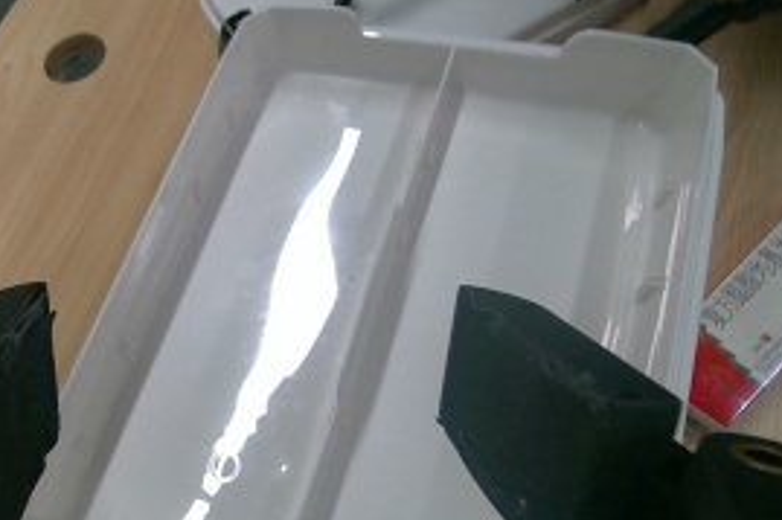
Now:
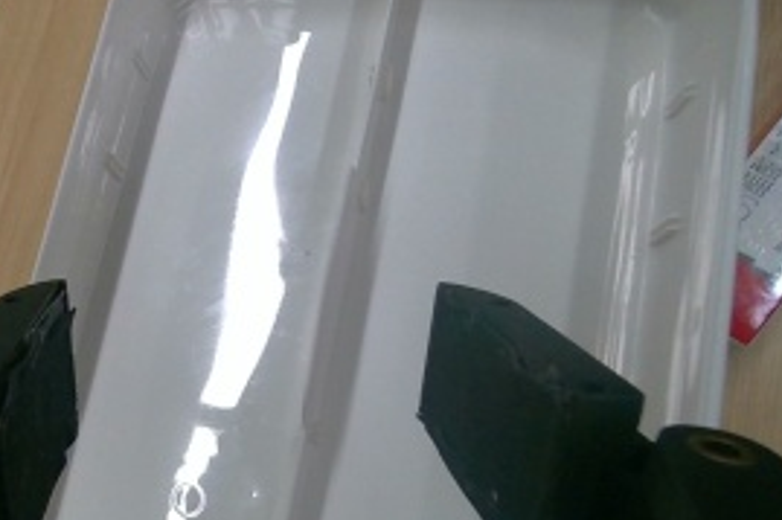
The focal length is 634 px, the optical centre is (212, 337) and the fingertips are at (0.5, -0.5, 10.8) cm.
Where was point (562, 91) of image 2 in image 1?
[571, 179]
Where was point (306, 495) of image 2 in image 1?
[328, 473]
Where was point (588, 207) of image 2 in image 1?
[586, 269]
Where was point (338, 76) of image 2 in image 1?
[390, 147]
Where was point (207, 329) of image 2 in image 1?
[258, 330]
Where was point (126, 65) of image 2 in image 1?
[222, 118]
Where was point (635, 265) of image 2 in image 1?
[622, 318]
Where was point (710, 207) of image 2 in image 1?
[683, 272]
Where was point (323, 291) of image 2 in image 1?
[361, 308]
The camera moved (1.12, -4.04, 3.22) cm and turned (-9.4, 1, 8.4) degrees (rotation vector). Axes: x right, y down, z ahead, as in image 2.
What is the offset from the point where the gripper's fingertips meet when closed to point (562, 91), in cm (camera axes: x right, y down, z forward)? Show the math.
Same point in image 1: (571, 179)
Lens distortion: small
With the camera's turn undone = (571, 179) rotated by (9.4, -1, -8.4) degrees = (543, 11)
Parallax in y = 11 - 91 = -80 px
Pixels from centre = 11 - 337 = -326 px
Depth = (focal length * move down - pixels from centre * move ahead) / parallax = (634 * (-4.04) - (-326) * 3.22) / (-80) = (-2561.36 - (-1049.72)) / (-80) = -1511.64 / (-80) = 18.9 cm
Right of the camera ~ 10.6 cm
Down from the camera ~ -7.4 cm
Offset = (right, down, depth) - fingertips = (10.6, -7.4, 18.9) - (0.5, -0.5, 10.8) = (10.1, -6.9, 8.1) cm
Between the fingers? no
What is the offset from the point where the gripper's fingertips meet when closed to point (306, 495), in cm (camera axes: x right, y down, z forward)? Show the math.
Same point in image 1: (328, 473)
Lens distortion: small
With the camera's turn undone = (328, 473) rotated by (9.4, -1, -8.4) degrees = (325, 350)
Parallax in y = 350 - 495 = -145 px
Pixels from centre = 350 - 337 = 13 px
Depth = (focal length * move down - pixels from centre * move ahead) / parallax = (634 * (-4.04) - 13 * 3.22) / (-145) = (-2561.36 - 41.86) / (-145) = -2603.22 / (-145) = 18.0 cm
Right of the camera = (x - centre x) * depth / focal length = (306 - 212) * 18.0 / 634 = 2.7 cm
Down from the camera = (y - centre y) * depth / focal length = (495 - 337) * 18.0 / 634 = 4.5 cm
Offset = (right, down, depth) - fingertips = (2.7, 4.5, 18.0) - (0.5, -0.5, 10.8) = (2.2, 5.0, 7.2) cm
Between the fingers? no
